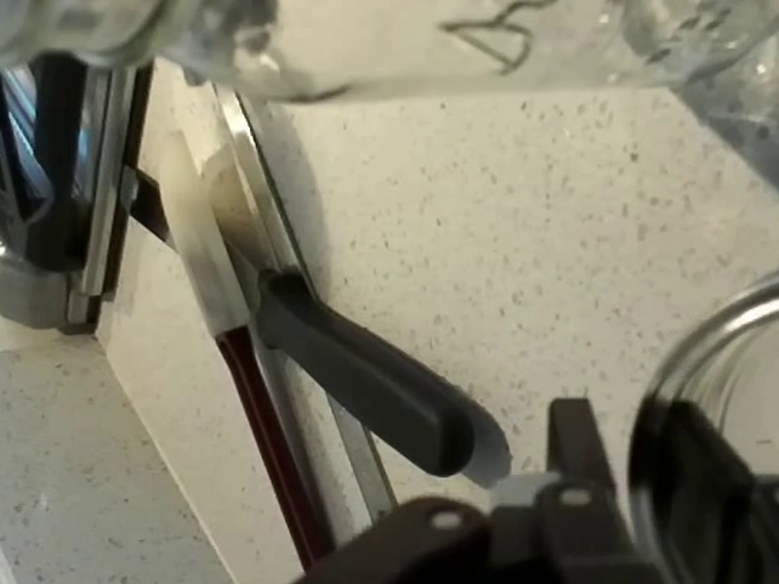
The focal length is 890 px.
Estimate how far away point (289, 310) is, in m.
0.365
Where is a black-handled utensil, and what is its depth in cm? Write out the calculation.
Position in the image: (396, 396)
Opposite edges: (340, 402), (385, 341)
Span in the image = √((385 − 340)² + (402 − 341)²) = 76 px
Real span ≈ 2.9 cm
Distance = focal length × real span / span in the image = 890 × 2.9 / 76 = 34.0 cm
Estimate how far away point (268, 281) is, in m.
0.378
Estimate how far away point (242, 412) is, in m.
0.457
